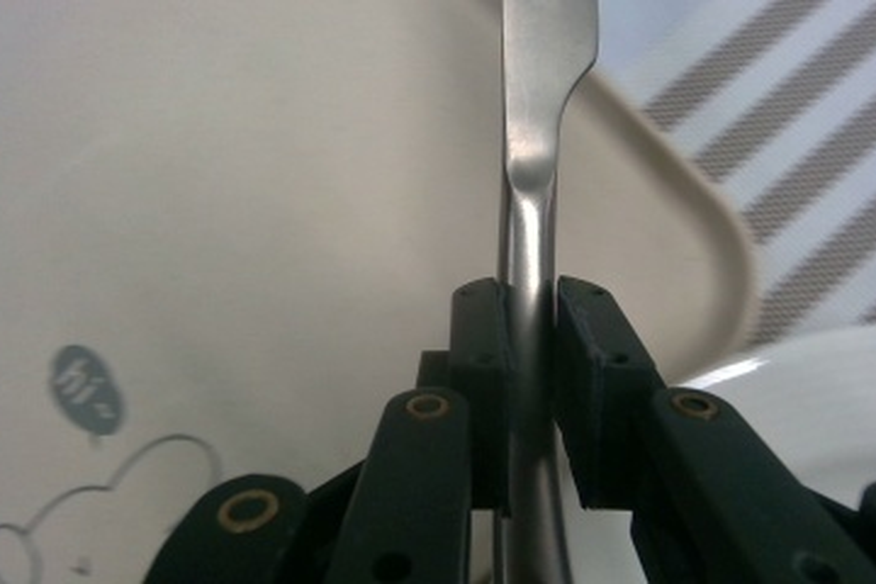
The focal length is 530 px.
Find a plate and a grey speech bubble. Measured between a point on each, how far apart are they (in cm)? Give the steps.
Plate: pixel (234, 152), depth ≈ 17.1 cm
Grey speech bubble: pixel (83, 388), depth ≈ 16.0 cm
Difference across the image ≈ 8.6 cm
Depth difference = 17.1 - 16.0 = 1.1 cm
Distance = sqrt(difference across the image^2 + depth difference^2) = sqrt(8.6^2 + 1.1^2) = 8.7 cm
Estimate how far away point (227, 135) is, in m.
0.172
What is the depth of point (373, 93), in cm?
17.2
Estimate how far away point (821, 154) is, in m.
0.162
